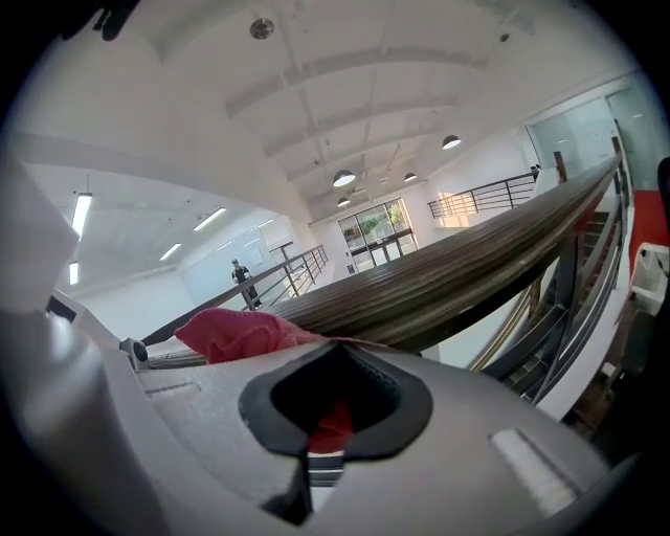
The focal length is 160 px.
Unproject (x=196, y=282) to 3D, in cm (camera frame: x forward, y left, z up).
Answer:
(470.3, 540.2, -70.6)

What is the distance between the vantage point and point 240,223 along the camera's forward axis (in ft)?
14.21

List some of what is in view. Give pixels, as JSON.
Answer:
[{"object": "handrail", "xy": [472, 272]}, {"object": "cloth", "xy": [240, 334]}]

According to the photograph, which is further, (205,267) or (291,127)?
(205,267)

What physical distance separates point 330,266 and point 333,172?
3692 millimetres

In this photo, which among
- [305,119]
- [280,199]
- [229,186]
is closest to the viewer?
[229,186]

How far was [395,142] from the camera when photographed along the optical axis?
4332 millimetres

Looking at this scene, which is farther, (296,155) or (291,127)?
(296,155)

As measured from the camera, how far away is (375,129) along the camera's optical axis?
363.5 cm

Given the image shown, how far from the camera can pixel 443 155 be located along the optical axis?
4.47 metres

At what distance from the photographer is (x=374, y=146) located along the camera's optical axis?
427.5 centimetres

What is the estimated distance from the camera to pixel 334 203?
7671mm

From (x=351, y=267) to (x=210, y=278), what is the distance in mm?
5996

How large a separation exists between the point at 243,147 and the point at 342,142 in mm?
2865

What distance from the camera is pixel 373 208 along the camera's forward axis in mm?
7476

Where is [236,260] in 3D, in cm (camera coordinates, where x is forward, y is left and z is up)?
(455.2, 335.6, 10.3)

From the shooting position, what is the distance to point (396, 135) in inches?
163.44

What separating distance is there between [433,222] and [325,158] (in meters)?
6.20
